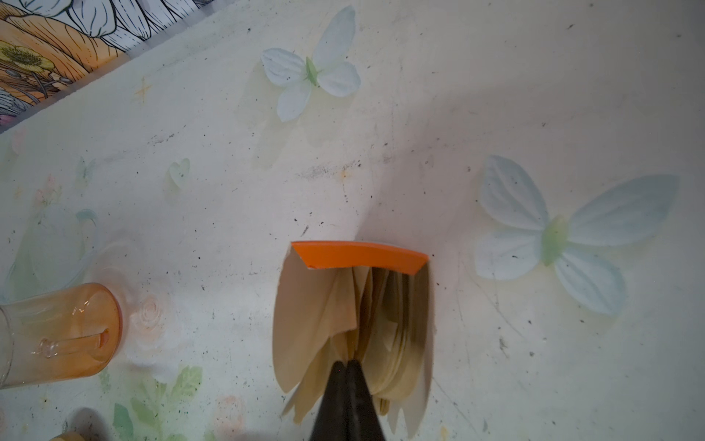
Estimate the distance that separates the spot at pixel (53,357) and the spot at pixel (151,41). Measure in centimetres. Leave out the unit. 39.3
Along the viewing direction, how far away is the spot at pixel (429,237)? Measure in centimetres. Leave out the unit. 19.2
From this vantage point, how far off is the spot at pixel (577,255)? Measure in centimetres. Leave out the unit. 16.1
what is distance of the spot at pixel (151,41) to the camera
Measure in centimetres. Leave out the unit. 35.8
